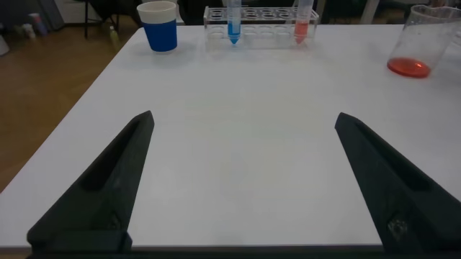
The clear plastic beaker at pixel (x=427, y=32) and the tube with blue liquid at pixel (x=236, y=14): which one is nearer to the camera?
The clear plastic beaker.

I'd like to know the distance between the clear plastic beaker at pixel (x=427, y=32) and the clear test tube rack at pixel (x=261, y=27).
32.7 cm.

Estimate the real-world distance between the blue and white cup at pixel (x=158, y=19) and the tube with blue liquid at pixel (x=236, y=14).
15.5 cm.

